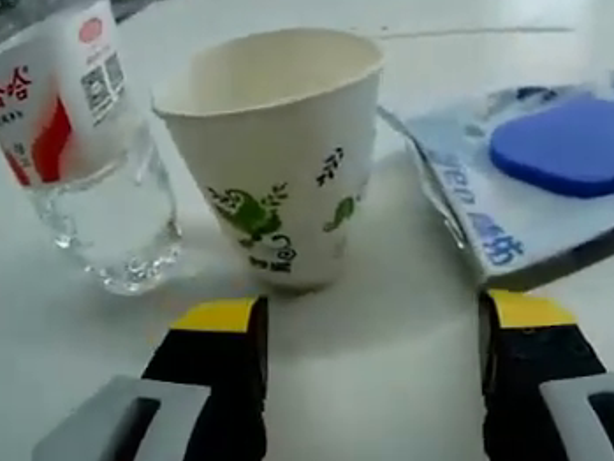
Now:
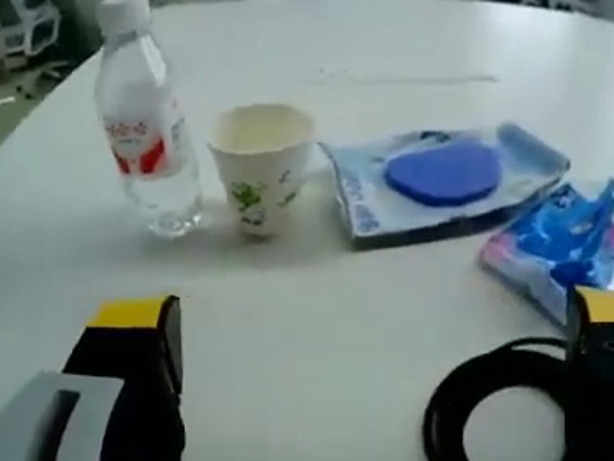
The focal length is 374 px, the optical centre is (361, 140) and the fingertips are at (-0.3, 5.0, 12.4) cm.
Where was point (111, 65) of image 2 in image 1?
out of view
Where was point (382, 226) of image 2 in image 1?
[527, 247]
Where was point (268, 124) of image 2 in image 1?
[293, 52]
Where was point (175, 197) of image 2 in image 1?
[123, 223]
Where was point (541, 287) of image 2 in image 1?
out of view
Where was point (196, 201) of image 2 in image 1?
[168, 226]
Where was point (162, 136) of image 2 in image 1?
[62, 96]
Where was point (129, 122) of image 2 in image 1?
[0, 75]
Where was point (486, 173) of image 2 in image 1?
out of view
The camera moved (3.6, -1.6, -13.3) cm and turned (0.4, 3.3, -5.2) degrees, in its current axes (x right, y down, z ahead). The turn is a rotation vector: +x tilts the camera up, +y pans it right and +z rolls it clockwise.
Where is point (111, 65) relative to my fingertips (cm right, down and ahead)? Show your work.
Match in image 1: out of view, so can't triangulate
Depth by eye: about 18.5 cm
Right of the camera: about -15.0 cm
Down from the camera: about -4.5 cm
From the fingertips = (right, down, depth) - fingertips = (-15.0, -4.5, 18.5) - (-0.3, 5.0, 12.4) = (-14.7, -9.5, 6.1) cm
Between the fingers? no
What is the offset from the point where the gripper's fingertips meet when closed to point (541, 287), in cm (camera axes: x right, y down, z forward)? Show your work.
Match in image 1: out of view, so can't triangulate
Depth by eye: about 20.3 cm
Right of the camera: about 11.3 cm
Down from the camera: about 9.3 cm
From the fingertips = (right, down, depth) - fingertips = (11.3, 9.3, 20.3) - (-0.3, 5.0, 12.4) = (11.6, 4.3, 7.9) cm
Between the fingers? no
